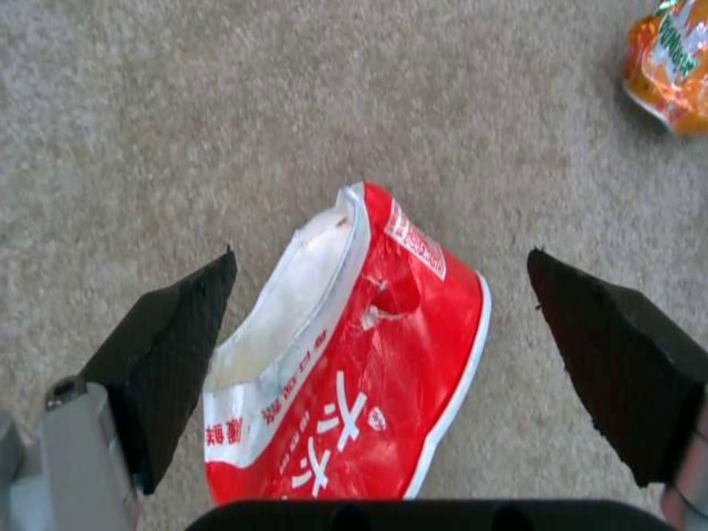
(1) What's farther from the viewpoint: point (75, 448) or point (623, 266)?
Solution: point (623, 266)
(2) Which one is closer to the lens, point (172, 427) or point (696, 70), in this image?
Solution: point (172, 427)
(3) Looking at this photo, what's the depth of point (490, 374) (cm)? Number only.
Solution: 20.4
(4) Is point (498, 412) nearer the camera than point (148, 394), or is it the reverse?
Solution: point (148, 394)
